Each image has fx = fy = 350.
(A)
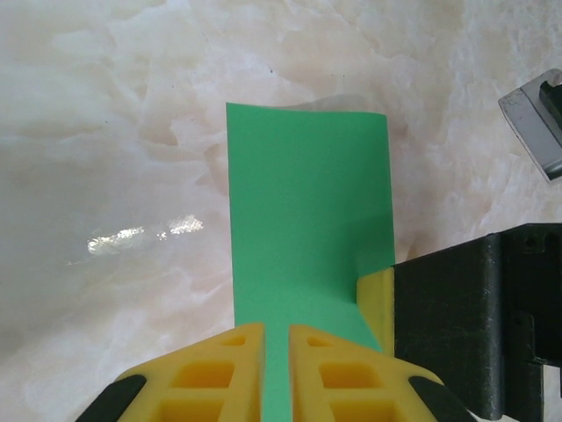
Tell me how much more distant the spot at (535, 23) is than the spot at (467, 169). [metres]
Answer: 0.090
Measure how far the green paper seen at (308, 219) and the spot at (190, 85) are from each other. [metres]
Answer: 0.082
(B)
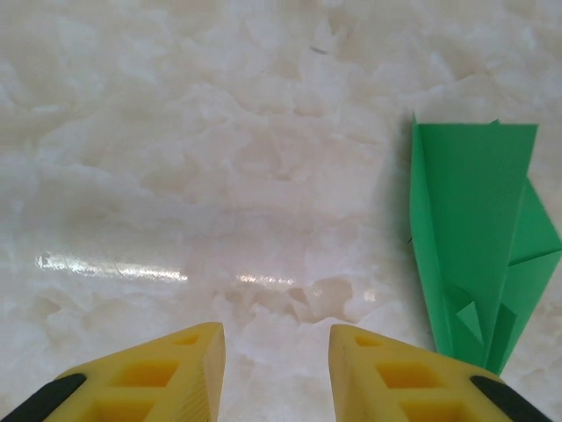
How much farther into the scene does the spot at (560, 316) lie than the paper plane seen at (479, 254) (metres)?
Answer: 0.047
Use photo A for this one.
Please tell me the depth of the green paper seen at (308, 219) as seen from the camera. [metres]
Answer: 0.172
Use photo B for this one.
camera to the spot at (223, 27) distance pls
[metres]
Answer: 0.217
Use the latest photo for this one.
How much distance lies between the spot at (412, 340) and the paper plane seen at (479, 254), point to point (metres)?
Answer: 0.066
